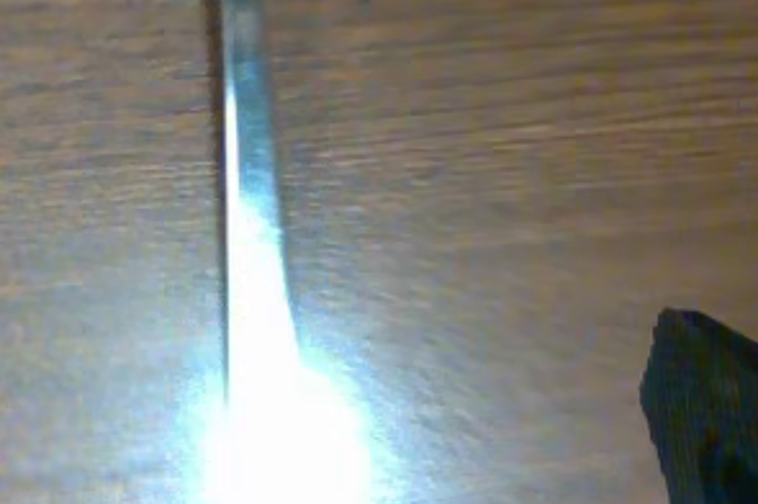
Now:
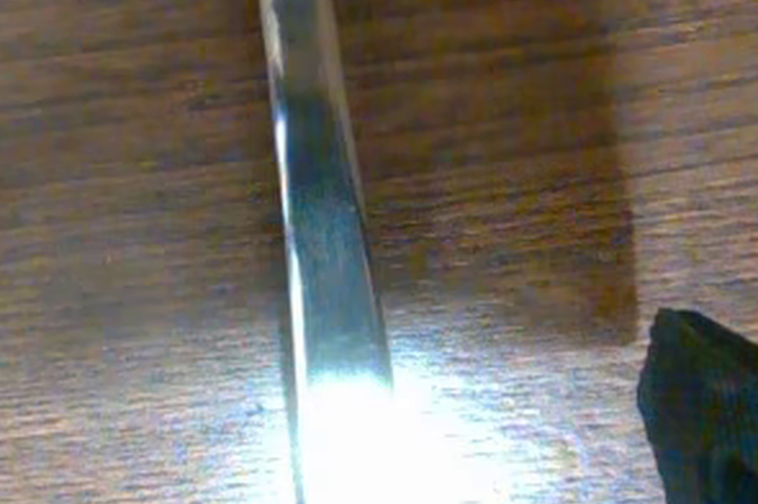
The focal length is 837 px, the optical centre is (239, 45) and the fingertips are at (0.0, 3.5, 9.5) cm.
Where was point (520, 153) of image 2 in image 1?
[381, 115]
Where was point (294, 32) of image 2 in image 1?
[242, 45]
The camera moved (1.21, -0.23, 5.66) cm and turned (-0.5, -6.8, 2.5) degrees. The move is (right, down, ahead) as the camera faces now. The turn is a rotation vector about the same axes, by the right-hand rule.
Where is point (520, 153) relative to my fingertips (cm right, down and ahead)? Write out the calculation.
In image 1: (381, 115)
Lens distortion: small
Corrected for the turn = (381, 115) rotated by (0.5, 6.8, -2.5) degrees = (489, 101)
Parallax in y = 101 - 153 = -52 px
Pixels from centre = 101 - 45 = 56 px
Depth = (focal length * move down - pixels from centre * move ahead) / parallax = (837 * (-0.23) - 56 * 5.66) / (-52) = (-192.51 - 316.96) / (-52) = -509.47 / (-52) = 9.8 cm
Right of the camera = (x - centre x) * depth / focal length = (520 - 239) * 9.8 / 837 = 3.3 cm
Down from the camera = (y - centre y) * depth / focal length = (153 - 45) * 9.8 / 837 = 1.3 cm
Offset = (right, down, depth) - fingertips = (3.3, 1.3, 9.8) - (0.0, 3.5, 9.5) = (3.3, -2.2, 0.3) cm
Would the fingertips close on that exact spot? no
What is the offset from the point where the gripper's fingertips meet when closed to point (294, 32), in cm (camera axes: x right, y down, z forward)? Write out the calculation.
In image 1: (242, 45)
Lens distortion: small
Corrected for the turn = (242, 45) rotated by (0.5, 6.8, -2.5) degrees = (342, 35)
Parallax in x = 342 - 294 = 48 px
Pixels from centre = 342 - 239 = 103 px
Depth = (focal length * move right - pixels from centre * move ahead) / parallax = (837 * 1.21 - 103 * 5.66) / 48 = (1012.77 - 582.98) / 48 = 429.79 / 48 = 9.0 cm
Right of the camera = (x - centre x) * depth / focal length = (294 - 239) * 9.0 / 837 = 0.6 cm
Down from the camera = (y - centre y) * depth / focal length = (32 - 45) * 9.0 / 837 = -0.1 cm
Offset = (right, down, depth) - fingertips = (0.6, -0.1, 9.0) - (0.0, 3.5, 9.5) = (0.6, -3.6, -0.5) cm
Would the fingertips close on that exact spot? no
